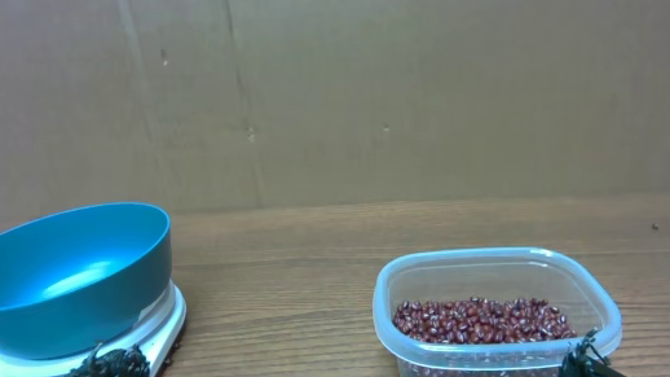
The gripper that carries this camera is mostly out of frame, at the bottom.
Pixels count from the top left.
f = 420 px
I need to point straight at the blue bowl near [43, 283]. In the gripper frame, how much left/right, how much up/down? The gripper should go 29.2 centimetres left and 14.5 centimetres down.
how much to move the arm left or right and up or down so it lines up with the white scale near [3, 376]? About 27.3 centimetres left and 17.4 centimetres down.
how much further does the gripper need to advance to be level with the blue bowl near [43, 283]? 25.4 centimetres in the pointing direction.
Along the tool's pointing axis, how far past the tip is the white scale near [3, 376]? That'd be 16.9 centimetres.
